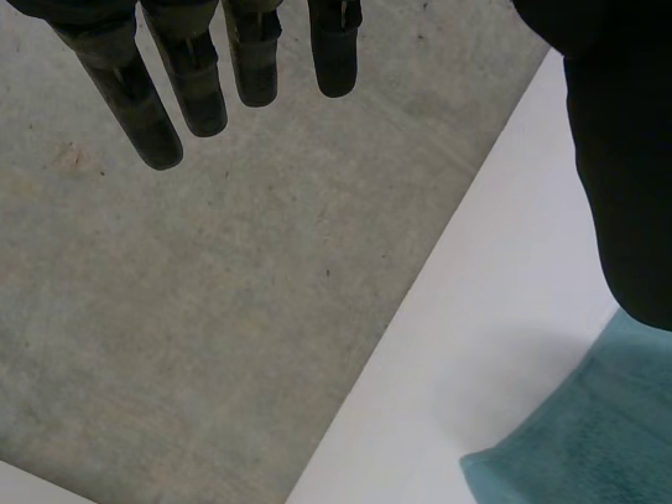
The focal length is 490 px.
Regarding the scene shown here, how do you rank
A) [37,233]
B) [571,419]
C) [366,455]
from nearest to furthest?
[571,419] < [366,455] < [37,233]

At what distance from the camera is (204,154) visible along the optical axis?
565mm

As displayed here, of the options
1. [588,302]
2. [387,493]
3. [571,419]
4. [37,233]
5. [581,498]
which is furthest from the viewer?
[37,233]

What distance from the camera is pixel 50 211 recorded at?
1.763 feet

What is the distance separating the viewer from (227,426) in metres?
0.573

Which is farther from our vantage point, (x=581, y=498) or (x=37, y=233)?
(x=37, y=233)

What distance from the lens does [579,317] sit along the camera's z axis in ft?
0.929

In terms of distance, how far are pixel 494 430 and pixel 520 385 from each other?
0.032 metres

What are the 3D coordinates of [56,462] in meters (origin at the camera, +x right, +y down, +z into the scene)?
(-0.314, 0.237, 0.541)

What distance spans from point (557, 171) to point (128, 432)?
1.749 ft

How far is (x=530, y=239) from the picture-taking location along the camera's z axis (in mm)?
398

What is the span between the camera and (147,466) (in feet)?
1.831

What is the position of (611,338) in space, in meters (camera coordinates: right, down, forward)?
(0.145, 0.045, 0.247)

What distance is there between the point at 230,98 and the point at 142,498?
47.5cm

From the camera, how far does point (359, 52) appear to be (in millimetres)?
597

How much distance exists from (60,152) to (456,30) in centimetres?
48.9

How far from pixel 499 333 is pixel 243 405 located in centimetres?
34.3

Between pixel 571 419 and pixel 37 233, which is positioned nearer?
pixel 571 419

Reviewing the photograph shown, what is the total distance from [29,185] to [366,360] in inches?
16.90

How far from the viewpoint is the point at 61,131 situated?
53.9 cm

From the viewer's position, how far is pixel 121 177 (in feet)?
1.805

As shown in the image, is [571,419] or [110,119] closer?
[571,419]

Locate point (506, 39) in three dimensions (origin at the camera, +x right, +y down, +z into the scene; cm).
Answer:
(22.1, -27.5, 63.0)
